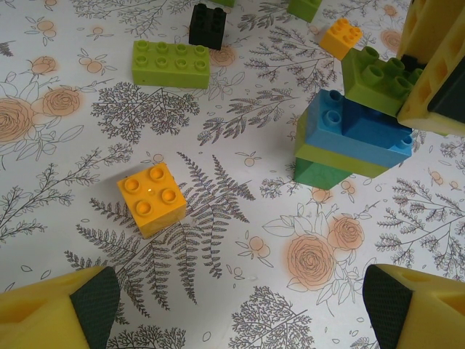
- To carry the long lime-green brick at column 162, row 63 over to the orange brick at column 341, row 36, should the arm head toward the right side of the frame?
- yes
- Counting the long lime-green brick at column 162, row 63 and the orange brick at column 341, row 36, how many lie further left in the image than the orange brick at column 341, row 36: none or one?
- one
